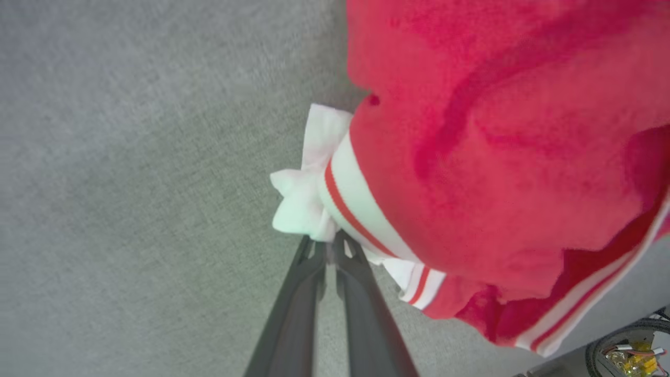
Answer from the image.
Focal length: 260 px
The picture puts the point at (243,188) at a depth of 117 mm.
Of the pair the point at (187,124) and the point at (108,350), the one farther out is the point at (108,350).
The distance between the camera and the point at (464,341) comes out to 154 mm.
From the lens, the point at (122,204) is about 119 mm away.
In the comparison between the point at (314,65) and the point at (210,273), the closer to the camera is the point at (314,65).
